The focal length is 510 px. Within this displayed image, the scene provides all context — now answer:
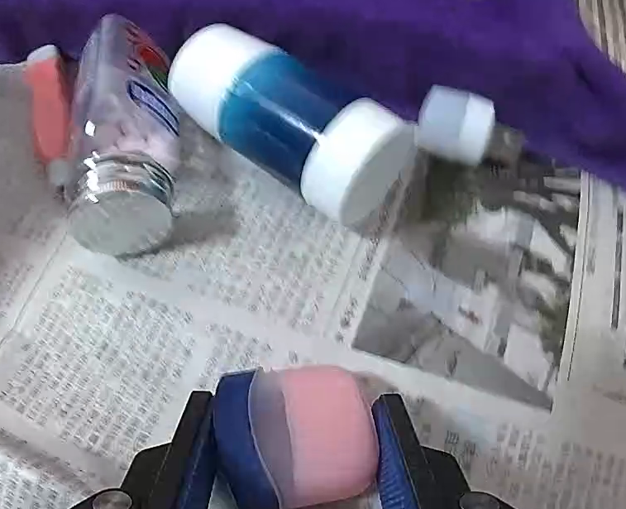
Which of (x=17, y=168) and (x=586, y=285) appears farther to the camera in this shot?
(x=17, y=168)

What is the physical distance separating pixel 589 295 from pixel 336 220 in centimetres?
8.4

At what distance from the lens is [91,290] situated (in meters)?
0.145

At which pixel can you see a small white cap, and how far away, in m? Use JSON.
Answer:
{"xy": [455, 122], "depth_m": 0.153}

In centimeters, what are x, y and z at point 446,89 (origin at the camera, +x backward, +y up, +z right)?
(-15.9, 5.5, 4.4)

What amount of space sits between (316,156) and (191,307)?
2.18 inches

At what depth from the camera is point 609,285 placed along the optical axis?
14.5cm

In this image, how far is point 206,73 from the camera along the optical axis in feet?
0.489

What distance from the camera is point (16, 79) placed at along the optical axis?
20.0 cm

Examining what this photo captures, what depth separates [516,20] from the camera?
0.673 feet

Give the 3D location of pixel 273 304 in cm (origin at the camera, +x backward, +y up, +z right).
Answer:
(-14.4, -1.4, -1.1)

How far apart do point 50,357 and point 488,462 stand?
0.126 m

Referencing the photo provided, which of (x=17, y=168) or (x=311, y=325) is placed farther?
(x=17, y=168)

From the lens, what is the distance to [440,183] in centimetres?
16.5

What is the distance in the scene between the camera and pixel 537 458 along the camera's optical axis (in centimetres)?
11.9

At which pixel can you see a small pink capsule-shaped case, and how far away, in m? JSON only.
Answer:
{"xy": [323, 444], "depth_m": 0.104}

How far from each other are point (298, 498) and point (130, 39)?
150mm

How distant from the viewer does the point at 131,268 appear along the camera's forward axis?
14.9 centimetres

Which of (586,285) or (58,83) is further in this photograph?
(58,83)
